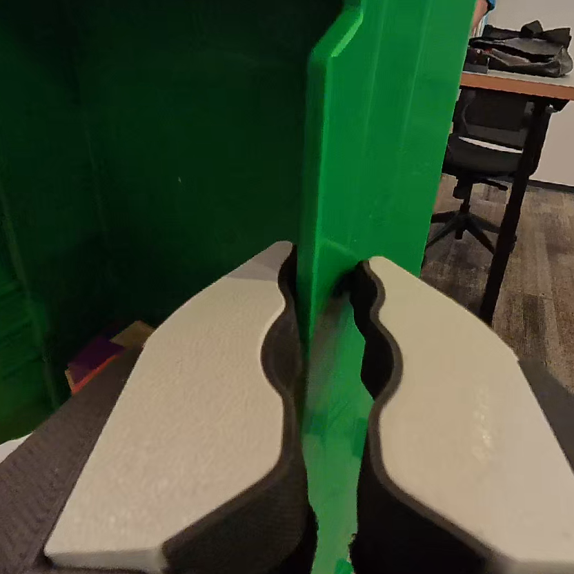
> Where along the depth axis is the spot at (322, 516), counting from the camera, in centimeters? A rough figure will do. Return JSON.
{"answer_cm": 17}
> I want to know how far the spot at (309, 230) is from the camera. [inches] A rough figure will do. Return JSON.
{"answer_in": 4}
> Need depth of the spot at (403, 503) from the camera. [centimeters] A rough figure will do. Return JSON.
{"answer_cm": 7}
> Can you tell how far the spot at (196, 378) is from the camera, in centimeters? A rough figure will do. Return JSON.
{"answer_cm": 9}
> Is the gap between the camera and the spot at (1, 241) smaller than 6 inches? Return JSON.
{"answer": false}
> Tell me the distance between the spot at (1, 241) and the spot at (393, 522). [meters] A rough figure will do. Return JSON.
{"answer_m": 0.25}
